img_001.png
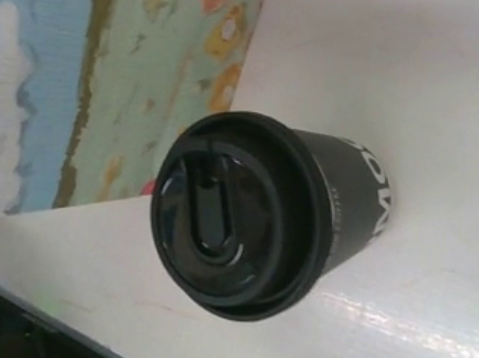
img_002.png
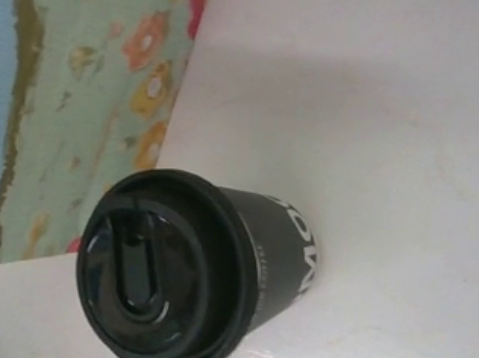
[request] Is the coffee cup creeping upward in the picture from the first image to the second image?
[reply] No
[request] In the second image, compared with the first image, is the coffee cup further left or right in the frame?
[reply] Left
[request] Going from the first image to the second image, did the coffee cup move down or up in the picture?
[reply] Down
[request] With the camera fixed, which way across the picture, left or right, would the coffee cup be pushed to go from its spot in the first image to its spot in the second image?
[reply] Left
